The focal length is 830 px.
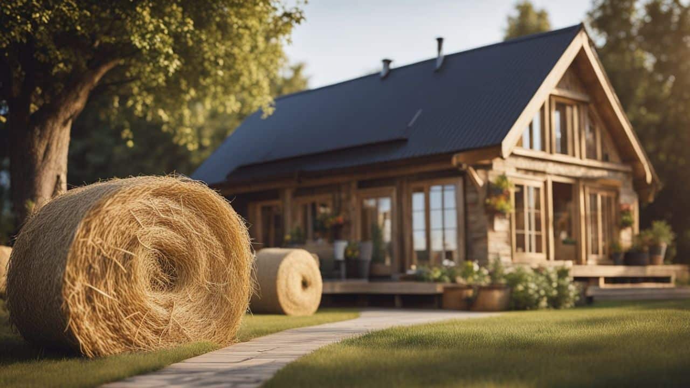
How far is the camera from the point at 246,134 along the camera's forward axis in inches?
948

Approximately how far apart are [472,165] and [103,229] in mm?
10386

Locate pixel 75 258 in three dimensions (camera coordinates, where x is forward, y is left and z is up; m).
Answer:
(6.84, 2.23, -0.54)

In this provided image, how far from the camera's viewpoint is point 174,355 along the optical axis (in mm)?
7047

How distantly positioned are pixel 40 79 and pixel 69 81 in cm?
53

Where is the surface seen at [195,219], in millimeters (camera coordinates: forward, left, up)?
(8211, 1480, -254)

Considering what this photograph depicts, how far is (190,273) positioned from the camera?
27.1 feet

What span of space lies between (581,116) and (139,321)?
46.5 ft

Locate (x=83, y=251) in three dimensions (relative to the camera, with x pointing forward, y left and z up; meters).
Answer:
(6.89, 2.18, -0.48)

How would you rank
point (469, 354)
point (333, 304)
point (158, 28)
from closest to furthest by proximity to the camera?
point (469, 354)
point (158, 28)
point (333, 304)

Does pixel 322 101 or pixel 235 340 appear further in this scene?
pixel 322 101

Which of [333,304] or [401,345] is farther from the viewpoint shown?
[333,304]

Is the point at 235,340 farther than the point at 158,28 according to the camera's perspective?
No

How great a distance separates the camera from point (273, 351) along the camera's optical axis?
24.3 ft

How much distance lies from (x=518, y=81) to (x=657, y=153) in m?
11.3

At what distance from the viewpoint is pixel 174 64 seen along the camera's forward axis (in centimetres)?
1455

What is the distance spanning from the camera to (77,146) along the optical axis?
30.7 m

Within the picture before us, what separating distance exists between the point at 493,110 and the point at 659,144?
11974 millimetres

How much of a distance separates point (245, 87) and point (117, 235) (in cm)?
1176

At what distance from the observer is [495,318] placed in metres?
11.2

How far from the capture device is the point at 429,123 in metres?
17.8

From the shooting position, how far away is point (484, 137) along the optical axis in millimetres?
15828

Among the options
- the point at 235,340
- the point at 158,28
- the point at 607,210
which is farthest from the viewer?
the point at 607,210
